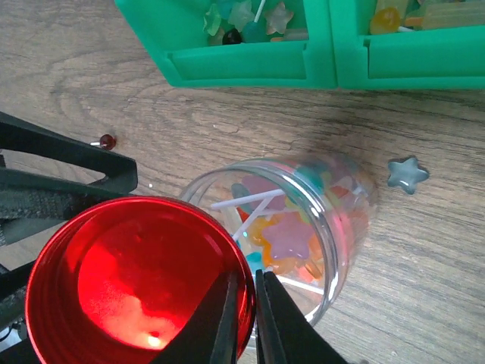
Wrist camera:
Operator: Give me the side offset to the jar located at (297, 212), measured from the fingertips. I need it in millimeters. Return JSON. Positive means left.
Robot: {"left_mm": -19}
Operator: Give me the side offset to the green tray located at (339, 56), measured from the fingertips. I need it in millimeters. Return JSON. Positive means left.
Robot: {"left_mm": -45}
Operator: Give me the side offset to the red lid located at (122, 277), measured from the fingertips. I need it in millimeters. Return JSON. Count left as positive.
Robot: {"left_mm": 41}
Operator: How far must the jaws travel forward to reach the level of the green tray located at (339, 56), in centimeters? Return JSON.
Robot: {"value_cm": 8.3}
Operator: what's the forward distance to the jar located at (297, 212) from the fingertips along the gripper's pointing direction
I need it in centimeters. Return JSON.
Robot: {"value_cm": 2.2}
